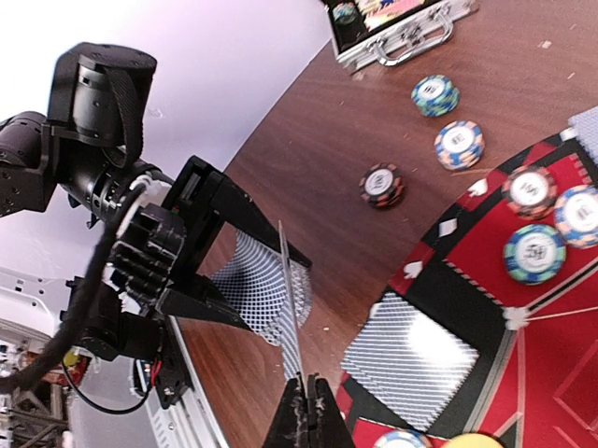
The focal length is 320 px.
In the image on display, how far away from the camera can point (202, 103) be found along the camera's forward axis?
19.48 inches

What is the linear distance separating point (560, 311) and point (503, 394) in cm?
6.4

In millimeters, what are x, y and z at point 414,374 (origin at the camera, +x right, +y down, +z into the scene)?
(77, 106, 193)

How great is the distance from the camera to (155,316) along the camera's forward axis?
0.43m

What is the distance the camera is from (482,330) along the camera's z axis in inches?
7.06

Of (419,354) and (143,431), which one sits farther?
(143,431)

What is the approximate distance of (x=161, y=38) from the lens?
0.41 meters

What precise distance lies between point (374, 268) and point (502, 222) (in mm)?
110

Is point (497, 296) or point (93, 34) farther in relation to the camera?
point (93, 34)

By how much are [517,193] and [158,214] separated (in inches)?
8.85

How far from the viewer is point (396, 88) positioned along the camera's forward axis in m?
0.34

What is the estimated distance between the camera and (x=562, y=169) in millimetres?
181

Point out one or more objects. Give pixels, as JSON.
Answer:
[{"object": "single card", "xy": [291, 299]}]

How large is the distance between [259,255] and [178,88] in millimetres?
393

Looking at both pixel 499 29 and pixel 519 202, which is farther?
pixel 499 29

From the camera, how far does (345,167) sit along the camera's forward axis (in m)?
0.33

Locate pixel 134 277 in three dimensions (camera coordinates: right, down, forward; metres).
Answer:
(-0.065, 0.022, 0.109)

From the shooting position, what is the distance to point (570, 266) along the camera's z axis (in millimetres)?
156
